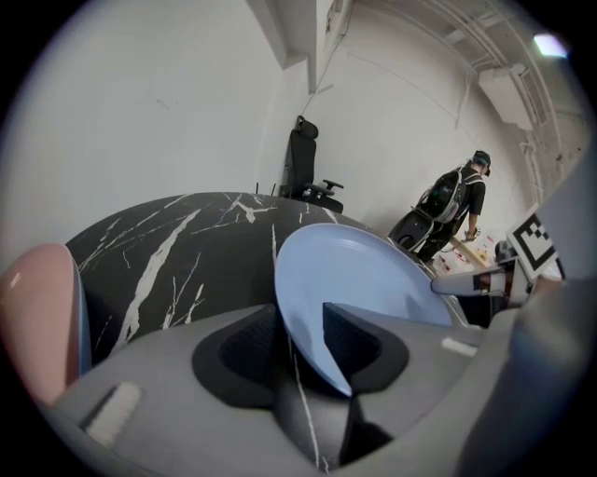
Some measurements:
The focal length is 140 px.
Which of pixel (256, 253) or pixel (399, 129) is the shorter distance from the camera?

Pixel (256, 253) is closer to the camera.

I want to know how far pixel (384, 137) is from the camera. Measure in centimetres.

Approximately 120.7 cm.

hey which is further back, pixel (310, 281) or pixel (408, 244)

Pixel (408, 244).

What's the range from the camera to pixel (336, 209)? Measure in centimetres.

It's roughly 126.2 cm from the lens.

How far is pixel (365, 144) from me, looking through this camera? Measure in centimetres.

Somewhere near 128.1 cm.

